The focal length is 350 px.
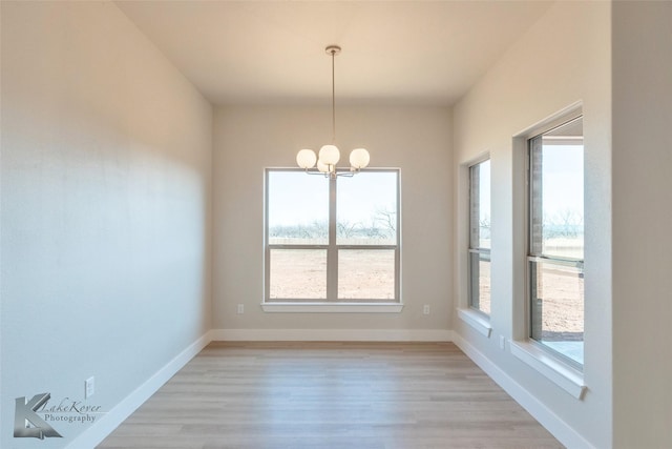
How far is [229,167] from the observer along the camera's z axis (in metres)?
4.34

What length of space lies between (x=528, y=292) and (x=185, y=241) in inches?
125

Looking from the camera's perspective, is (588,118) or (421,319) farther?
(421,319)

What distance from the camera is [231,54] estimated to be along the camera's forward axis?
304cm

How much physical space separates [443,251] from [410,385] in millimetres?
1811

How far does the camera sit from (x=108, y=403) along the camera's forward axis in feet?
7.64

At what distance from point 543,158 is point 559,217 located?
501 millimetres

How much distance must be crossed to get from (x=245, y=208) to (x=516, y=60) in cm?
318

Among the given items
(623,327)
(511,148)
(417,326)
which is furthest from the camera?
(417,326)

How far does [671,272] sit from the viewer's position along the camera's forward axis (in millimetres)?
1868

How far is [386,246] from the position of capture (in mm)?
4449

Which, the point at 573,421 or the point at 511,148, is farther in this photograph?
the point at 511,148

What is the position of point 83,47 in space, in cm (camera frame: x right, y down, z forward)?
(-150, -105, 209)

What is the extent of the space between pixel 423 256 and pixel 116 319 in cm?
325

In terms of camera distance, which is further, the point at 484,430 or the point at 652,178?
the point at 484,430

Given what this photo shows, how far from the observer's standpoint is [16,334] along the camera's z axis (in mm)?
1664

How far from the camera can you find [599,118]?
1.95 metres

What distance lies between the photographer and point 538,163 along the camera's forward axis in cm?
277

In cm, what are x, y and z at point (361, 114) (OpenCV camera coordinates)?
(32, -136, 435)

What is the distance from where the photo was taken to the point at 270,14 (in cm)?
248

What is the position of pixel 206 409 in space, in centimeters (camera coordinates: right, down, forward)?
(-98, 139, 265)

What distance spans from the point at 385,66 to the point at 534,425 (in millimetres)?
3111

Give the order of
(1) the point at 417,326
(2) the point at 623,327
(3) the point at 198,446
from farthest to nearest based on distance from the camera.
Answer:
(1) the point at 417,326 > (3) the point at 198,446 > (2) the point at 623,327
